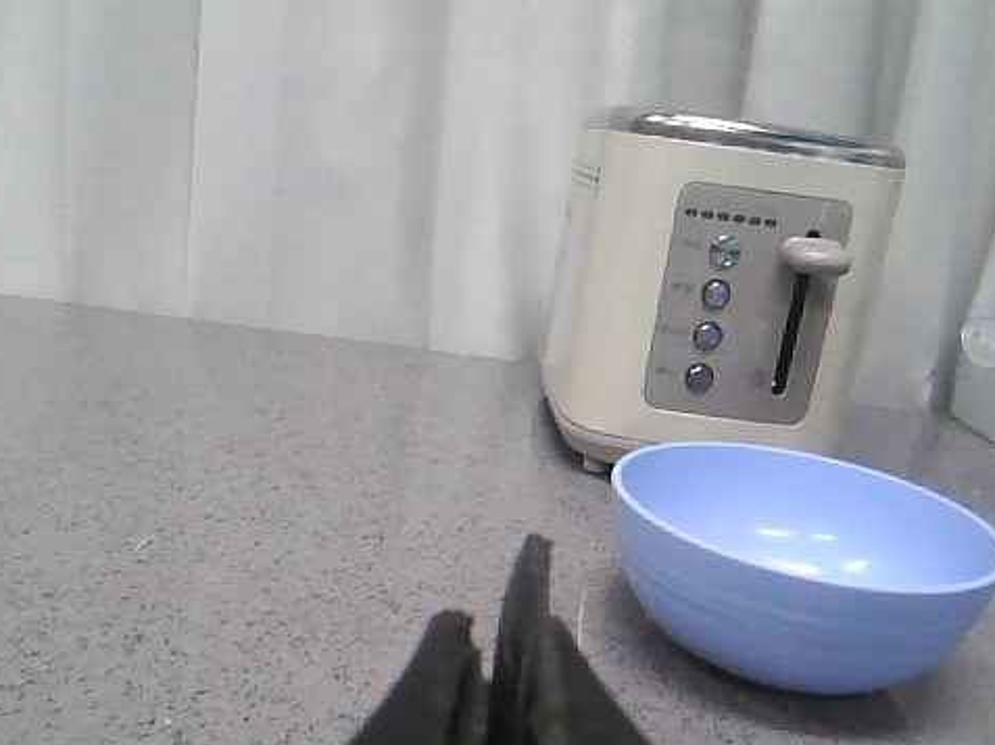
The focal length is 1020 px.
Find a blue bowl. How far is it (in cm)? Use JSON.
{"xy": [845, 564], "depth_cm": 40.4}
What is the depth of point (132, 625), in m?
0.333
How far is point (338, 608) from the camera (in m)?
0.362
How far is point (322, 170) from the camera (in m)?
0.730
